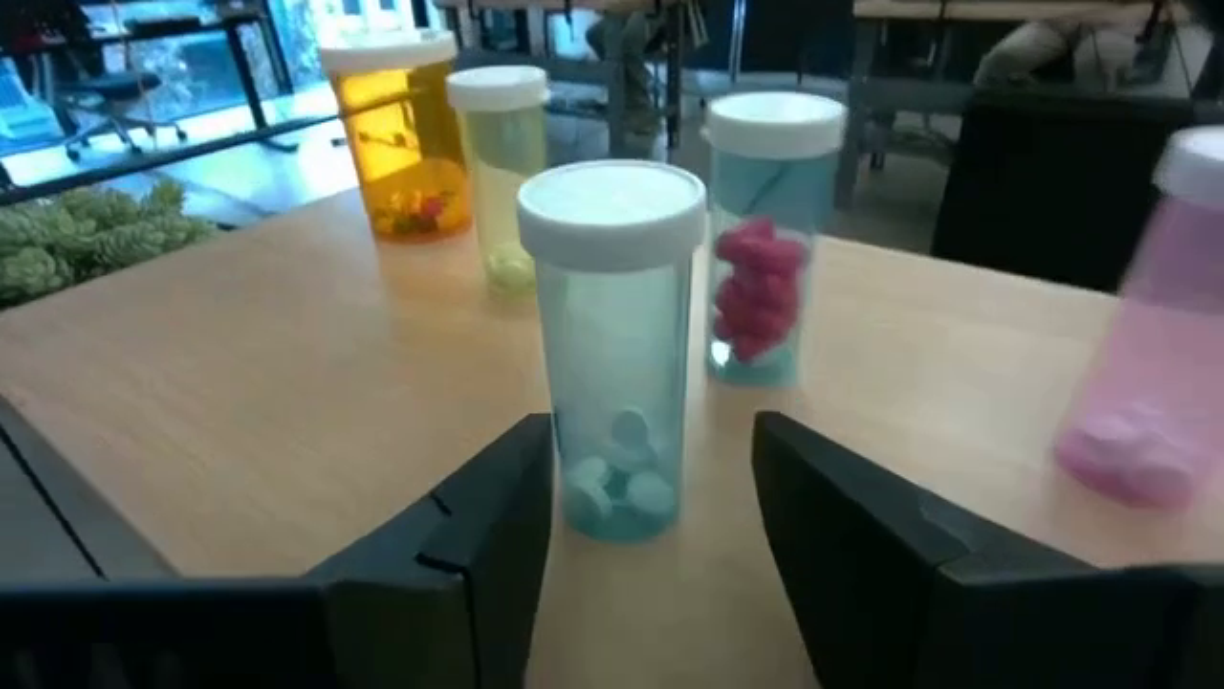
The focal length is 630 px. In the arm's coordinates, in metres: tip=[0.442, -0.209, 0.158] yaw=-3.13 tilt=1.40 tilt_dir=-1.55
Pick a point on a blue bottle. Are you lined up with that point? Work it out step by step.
Blue bottle: at (609, 211)
Going straight down, the gripper lands at: (669, 448)
Error right in the picture ≈ -0.007 m
Error up in the picture ≈ -0.007 m (measured parallel to the ground, though from here the point appears above the landing spot)
Picture right, in the arm's axes = (cos(yaw), sin(yaw)) = (cos(-3.13), sin(-3.13)) = (-1.000, -0.012)
Picture up, in the arm's axes = (-sin(yaw), cos(yaw)) = (0.012, -1.000)
Move = error right * picture right + error up * picture up = -0.007 * (-1.000, -0.012) + (-0.007) * (0.012, -1.000) = (0.007, 0.007) m
Target = tip + move = (0.442, -0.209) + (0.007, 0.007) = (0.449, -0.202) m
Length of the move = sqrt(0.007^2 + 0.007^2) = 0.010 m
Lined up (within 0.02 m)? 0.010 < 0.02, so yes
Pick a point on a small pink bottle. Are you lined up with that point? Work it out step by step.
Small pink bottle: at (1140, 437)
Going straight down, the gripper lands at: (669, 448)
Error right in the picture ≈ 0.084 m
Error up in the picture ≈ 0.002 m
Picture right, in the arm's axes = (cos(yaw), sin(yaw)) = (cos(-3.13), sin(-3.13)) = (-1.000, -0.012)
Picture up, in the arm's axes = (-sin(yaw), cos(yaw)) = (0.012, -1.000)
Move = error right * picture right + error up * picture up = 0.084 * (-1.000, -0.012) + 0.002 * (0.012, -1.000) = (-0.084, -0.003) m
Target = tip + move = (0.442, -0.209) + (-0.084, -0.003) = (0.358, -0.212) m
Length of the move = sqrt((-0.084)^2 + (-0.003)^2) = 0.084 m
Lined up (within 0.02 m)? 0.084 >= 0.02, so no
